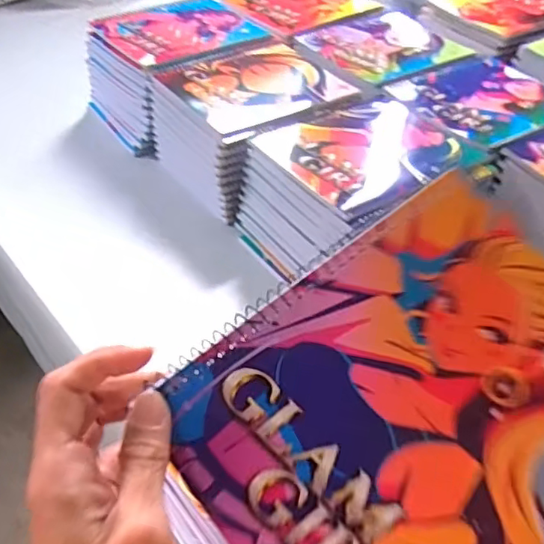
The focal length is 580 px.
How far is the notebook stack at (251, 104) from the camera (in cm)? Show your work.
Endpoints: (294, 48), (169, 174)
Physical size: about 21.4 cm
Apparent size = sqrt((294 - 169)^2 + (174 - 48)^2) = 177 px
Depth = focal length * physical size / apparent size = 580 * 21.4 / 177 = 70.1 cm
